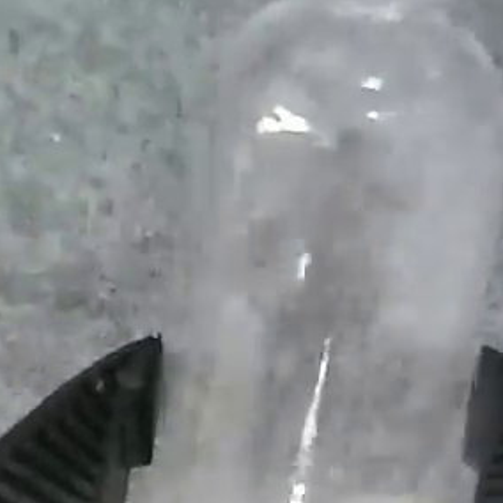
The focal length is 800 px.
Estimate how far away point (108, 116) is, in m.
0.13
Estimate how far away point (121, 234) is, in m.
0.13
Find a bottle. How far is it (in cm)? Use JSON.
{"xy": [325, 344], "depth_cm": 13.0}
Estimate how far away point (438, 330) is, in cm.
13.3
